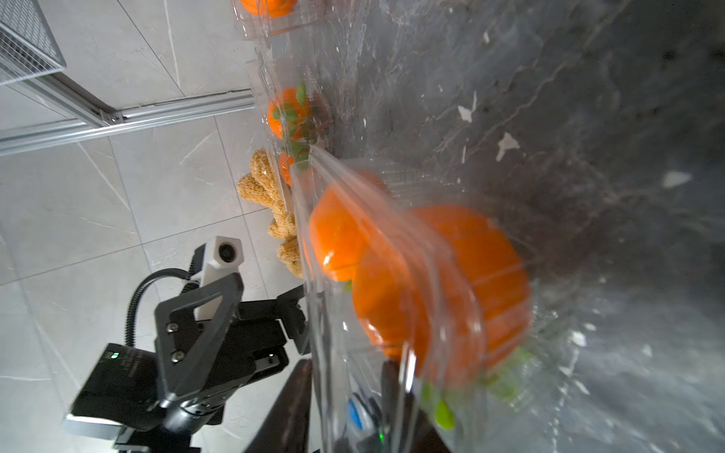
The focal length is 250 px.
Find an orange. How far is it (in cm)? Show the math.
Location: (293, 109)
Edge pixels: (268, 106), (305, 120)
Size in pixels = sqrt((305 - 268)^2 + (120 - 106)^2) = 40 px
Actual size ≈ 4.6 cm
Distance from the camera = focal length * actual size / size in pixels = 250 * 4.6 / 40 = 28.8 cm
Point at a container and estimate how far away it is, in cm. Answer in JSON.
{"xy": [378, 367], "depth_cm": 8.8}
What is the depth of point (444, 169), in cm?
13.6
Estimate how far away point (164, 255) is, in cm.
65.6
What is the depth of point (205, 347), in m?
0.18
